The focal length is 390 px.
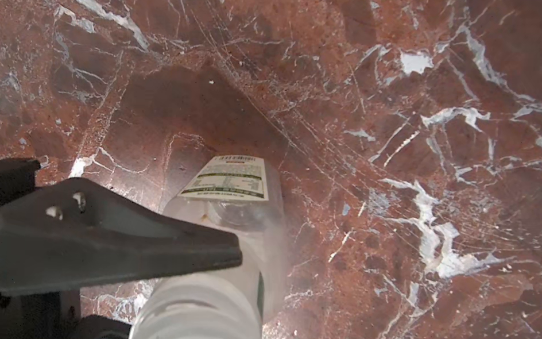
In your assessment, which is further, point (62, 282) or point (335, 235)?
point (335, 235)

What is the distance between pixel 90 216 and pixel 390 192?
0.752 feet

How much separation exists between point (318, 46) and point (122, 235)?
21.4 centimetres

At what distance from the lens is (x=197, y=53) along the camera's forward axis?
0.289 meters

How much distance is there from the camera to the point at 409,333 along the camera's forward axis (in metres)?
0.324

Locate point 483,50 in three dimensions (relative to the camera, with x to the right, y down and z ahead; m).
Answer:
(0.138, -0.075, 0.292)

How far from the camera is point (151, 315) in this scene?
110 millimetres

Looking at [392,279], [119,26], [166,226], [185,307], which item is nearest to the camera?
[185,307]

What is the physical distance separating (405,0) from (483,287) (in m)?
0.199

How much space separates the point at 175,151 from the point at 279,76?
0.316 feet

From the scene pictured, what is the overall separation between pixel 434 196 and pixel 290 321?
140mm

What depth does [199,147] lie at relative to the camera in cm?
30.1

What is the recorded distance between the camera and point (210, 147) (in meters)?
0.301

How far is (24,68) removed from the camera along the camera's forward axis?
0.289m

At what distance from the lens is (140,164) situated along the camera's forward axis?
0.992 ft

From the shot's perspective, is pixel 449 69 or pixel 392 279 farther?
pixel 392 279

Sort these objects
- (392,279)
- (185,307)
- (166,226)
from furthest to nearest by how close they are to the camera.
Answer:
(392,279)
(166,226)
(185,307)

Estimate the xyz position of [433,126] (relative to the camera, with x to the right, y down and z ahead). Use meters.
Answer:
(0.110, -0.029, 0.299)

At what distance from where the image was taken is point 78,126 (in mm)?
297

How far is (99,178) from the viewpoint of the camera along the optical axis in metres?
0.304

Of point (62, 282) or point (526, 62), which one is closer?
point (62, 282)

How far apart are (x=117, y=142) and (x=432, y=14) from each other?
244 millimetres

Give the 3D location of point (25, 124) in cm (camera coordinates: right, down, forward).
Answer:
(-20.9, -3.6, 29.6)
